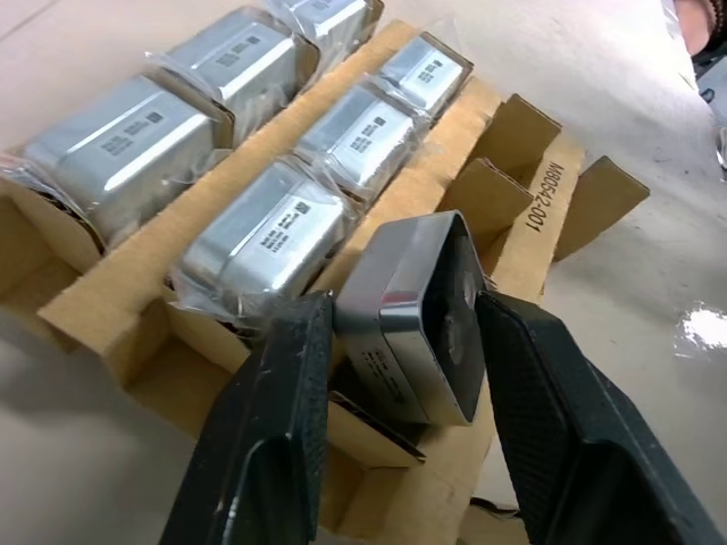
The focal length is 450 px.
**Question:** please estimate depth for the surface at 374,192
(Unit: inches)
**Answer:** 5.2 inches

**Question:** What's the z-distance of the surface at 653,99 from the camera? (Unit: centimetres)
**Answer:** 34.1 centimetres

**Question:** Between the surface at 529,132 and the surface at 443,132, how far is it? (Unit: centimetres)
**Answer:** 4.2 centimetres

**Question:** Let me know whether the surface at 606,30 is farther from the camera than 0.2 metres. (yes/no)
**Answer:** Yes

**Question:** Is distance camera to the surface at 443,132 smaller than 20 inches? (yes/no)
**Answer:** Yes

